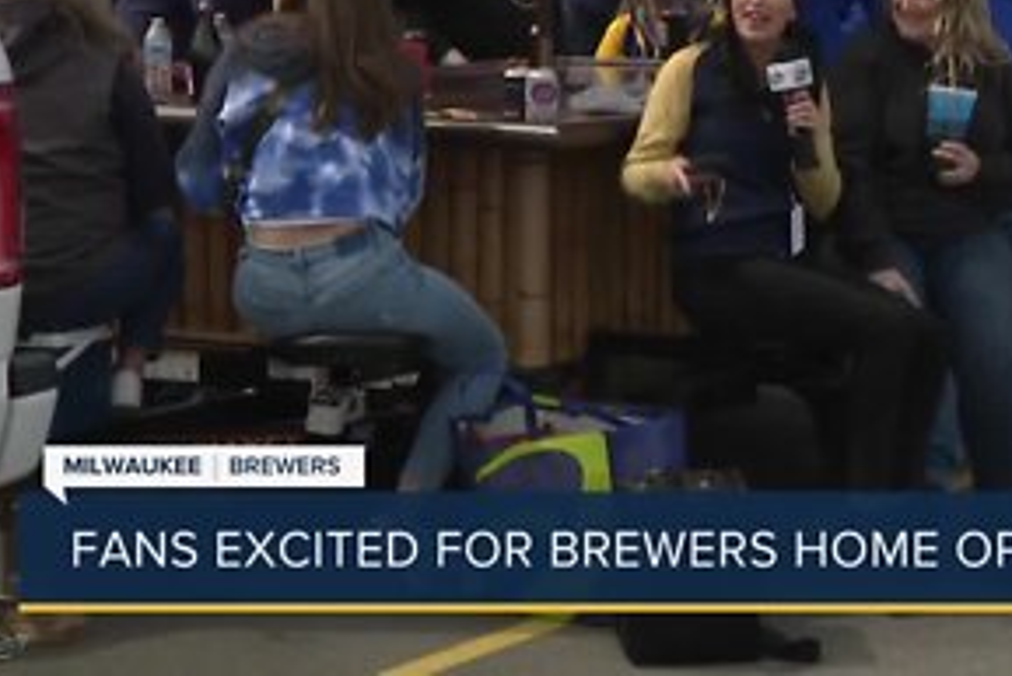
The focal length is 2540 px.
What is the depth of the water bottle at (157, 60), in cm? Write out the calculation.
Edges: (157, 17), (157, 101)
True size ≈ 23.8 cm
Size in the image = 101 - 17 = 84 px
Depth = focal length * true size / size in the image = 2540 * 23.8 / 84 = 719.7 cm
